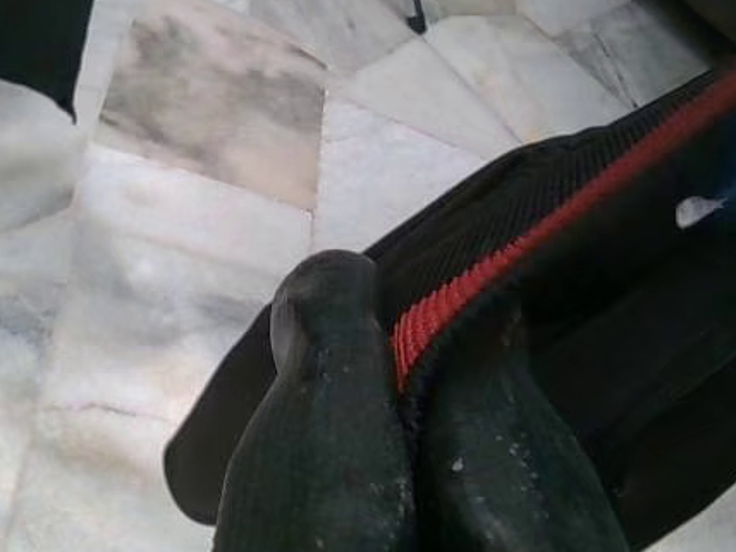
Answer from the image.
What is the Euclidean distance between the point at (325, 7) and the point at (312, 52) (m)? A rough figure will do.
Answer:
0.12
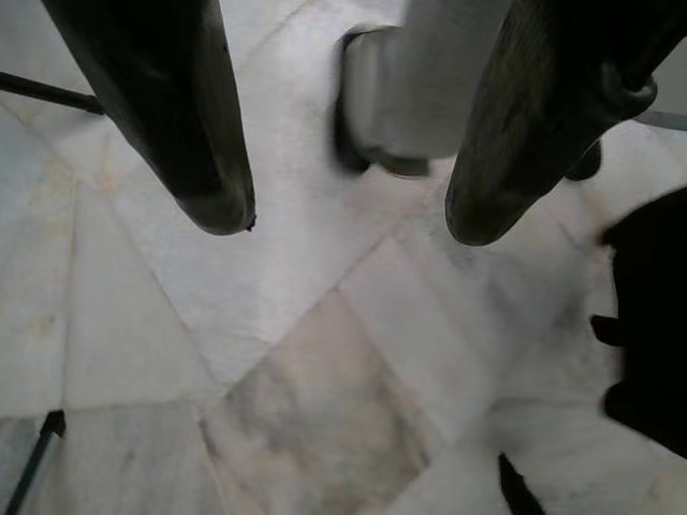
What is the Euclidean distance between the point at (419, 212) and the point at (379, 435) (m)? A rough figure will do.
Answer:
0.32
